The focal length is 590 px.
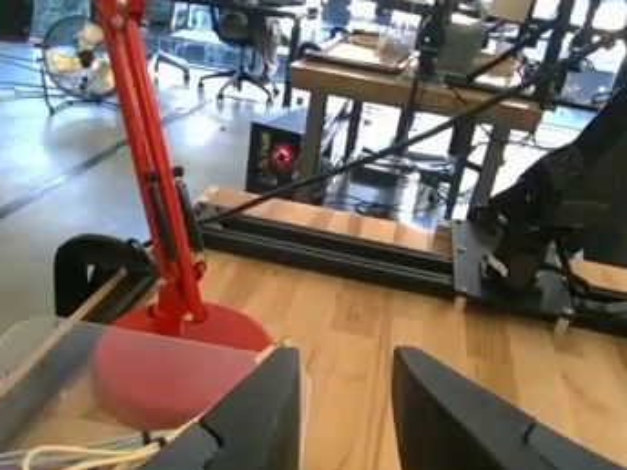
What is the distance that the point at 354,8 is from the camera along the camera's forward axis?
356.1cm

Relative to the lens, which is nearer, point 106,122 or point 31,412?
point 31,412

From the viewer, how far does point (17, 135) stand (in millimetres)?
3350

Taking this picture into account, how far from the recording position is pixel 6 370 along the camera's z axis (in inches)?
14.28

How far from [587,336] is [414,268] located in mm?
197

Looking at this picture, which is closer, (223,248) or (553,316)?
(553,316)

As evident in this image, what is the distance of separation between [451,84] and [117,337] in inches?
64.43

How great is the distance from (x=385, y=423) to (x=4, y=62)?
4678 mm

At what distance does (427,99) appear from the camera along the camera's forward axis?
178.4 centimetres

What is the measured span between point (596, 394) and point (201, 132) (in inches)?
133.41

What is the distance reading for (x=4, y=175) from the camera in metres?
2.853

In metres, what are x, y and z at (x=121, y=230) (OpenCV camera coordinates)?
(-0.830, -0.018, 2.526)

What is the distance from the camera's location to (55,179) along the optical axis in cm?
289.6

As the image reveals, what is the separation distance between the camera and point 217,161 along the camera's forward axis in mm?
3248

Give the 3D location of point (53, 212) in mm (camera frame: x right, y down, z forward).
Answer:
(-1145, -99, 2573)

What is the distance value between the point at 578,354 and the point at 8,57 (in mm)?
4811

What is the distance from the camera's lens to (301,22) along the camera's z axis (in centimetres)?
355.8

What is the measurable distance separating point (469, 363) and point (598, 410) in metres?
0.114

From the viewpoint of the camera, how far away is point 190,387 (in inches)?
15.11

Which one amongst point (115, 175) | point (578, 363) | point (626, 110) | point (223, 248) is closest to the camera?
point (626, 110)

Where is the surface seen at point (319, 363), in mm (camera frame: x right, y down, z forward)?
(5, 114, 516)

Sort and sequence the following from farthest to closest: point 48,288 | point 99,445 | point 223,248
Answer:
point 48,288 → point 223,248 → point 99,445

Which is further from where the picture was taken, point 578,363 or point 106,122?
point 106,122
